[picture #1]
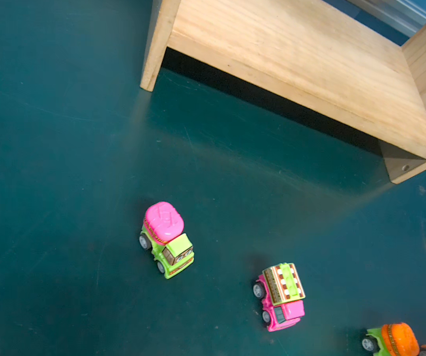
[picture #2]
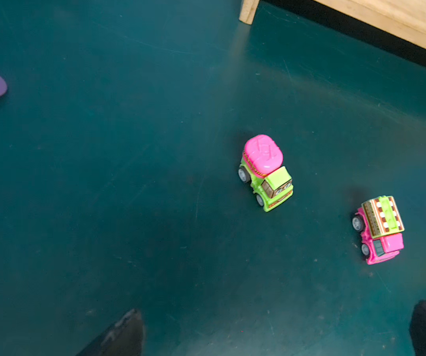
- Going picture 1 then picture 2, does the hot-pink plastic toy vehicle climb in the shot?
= yes
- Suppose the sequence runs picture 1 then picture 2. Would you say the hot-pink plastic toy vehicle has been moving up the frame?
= yes
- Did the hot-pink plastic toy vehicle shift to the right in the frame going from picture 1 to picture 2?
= yes
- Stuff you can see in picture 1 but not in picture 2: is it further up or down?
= up
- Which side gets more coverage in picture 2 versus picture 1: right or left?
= left
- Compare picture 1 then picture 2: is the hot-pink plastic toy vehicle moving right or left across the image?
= right
